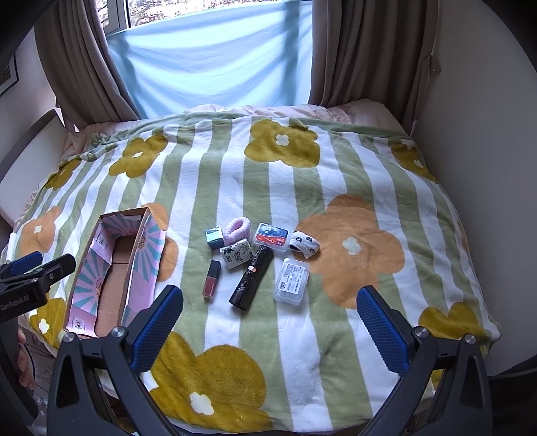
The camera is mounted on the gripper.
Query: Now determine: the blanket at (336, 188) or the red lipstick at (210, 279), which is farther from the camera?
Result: The blanket.
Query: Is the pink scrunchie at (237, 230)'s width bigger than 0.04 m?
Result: yes
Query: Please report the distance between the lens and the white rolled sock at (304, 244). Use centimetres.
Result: About 45 cm.
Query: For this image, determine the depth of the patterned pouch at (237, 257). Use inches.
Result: It's 17 in away.
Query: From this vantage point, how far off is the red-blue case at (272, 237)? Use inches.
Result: Somewhere near 18 in.
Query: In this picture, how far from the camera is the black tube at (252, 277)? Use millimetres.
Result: Around 407 mm.
